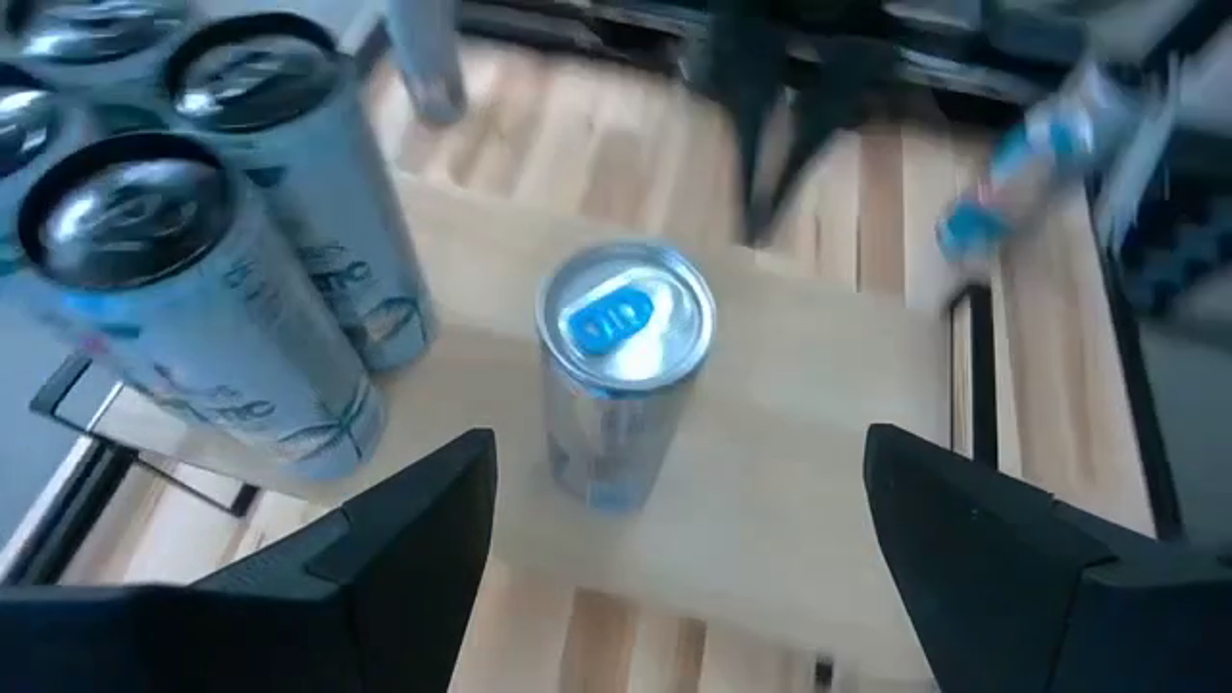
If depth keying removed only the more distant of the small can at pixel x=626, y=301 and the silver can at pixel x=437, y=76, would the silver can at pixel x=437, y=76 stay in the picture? no
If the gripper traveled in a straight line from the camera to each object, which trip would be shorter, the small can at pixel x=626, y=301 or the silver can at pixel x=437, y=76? the small can
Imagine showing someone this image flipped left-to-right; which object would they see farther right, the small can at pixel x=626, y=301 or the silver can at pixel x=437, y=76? the silver can
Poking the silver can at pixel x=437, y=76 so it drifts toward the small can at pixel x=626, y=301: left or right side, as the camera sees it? left
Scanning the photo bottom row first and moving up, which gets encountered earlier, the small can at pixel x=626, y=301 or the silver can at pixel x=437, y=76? the small can
